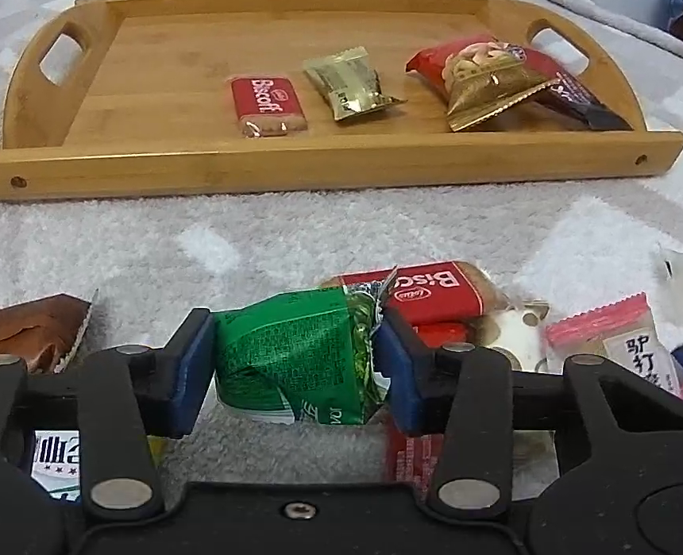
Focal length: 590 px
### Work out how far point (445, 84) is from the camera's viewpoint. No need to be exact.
Maybe 31 centimetres.

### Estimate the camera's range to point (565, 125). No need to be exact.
Depth: 31 centimetres.

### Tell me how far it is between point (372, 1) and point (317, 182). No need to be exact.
~26 centimetres

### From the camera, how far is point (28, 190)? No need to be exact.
It's about 25 centimetres away.

